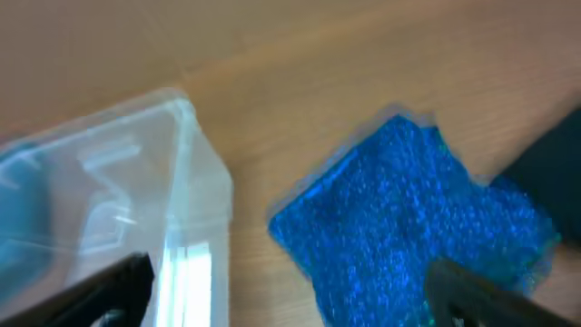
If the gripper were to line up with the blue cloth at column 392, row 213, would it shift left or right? right
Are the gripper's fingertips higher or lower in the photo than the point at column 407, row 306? higher
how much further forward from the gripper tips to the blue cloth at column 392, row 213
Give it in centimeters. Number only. 19.3
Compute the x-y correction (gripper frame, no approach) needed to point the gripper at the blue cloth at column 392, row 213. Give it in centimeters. 11.1 right / 10.9 down
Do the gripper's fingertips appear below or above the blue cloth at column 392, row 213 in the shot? below
